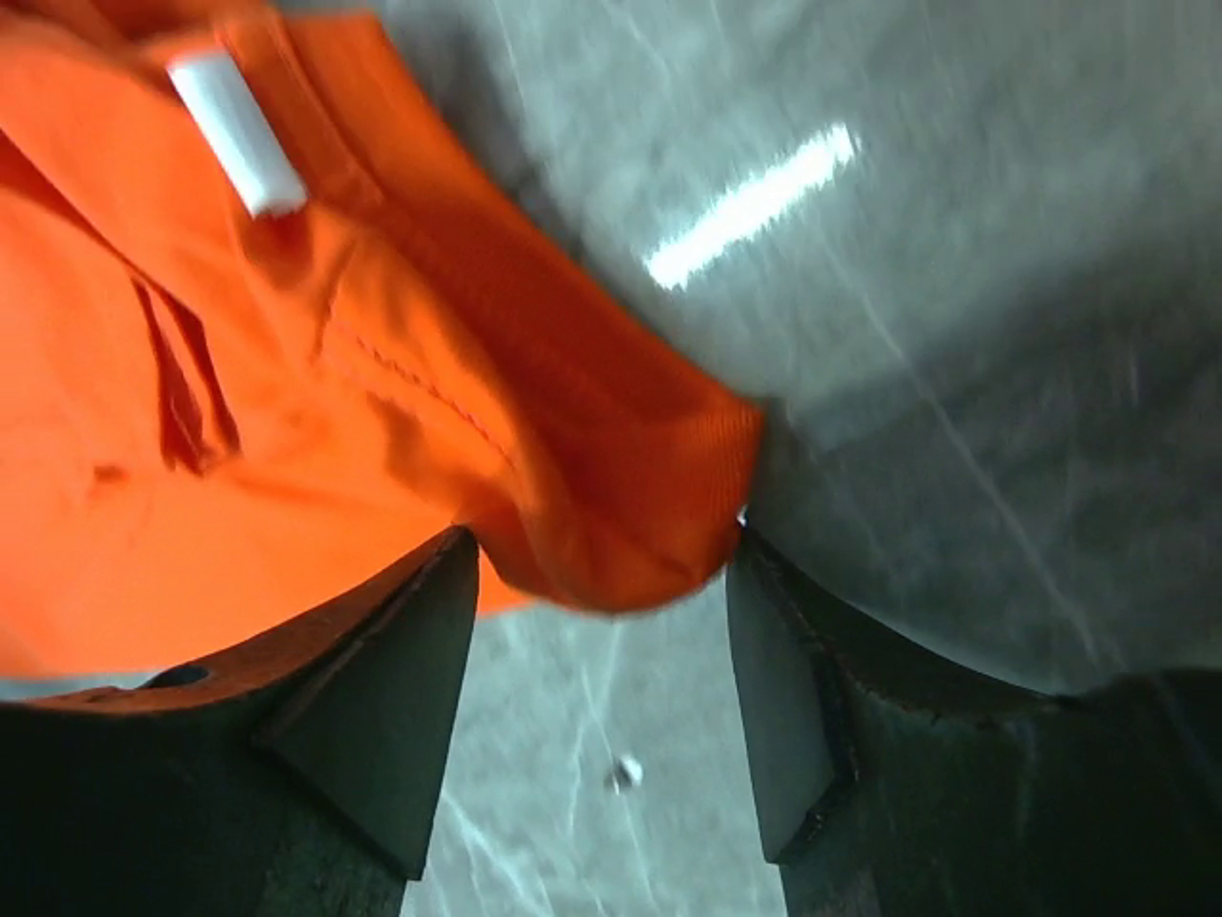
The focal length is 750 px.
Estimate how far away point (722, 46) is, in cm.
11.9
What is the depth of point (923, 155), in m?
0.109
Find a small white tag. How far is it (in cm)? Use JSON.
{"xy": [210, 85], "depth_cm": 12.5}
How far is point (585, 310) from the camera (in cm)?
14.3
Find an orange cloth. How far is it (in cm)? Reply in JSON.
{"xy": [252, 405], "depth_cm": 18.6}
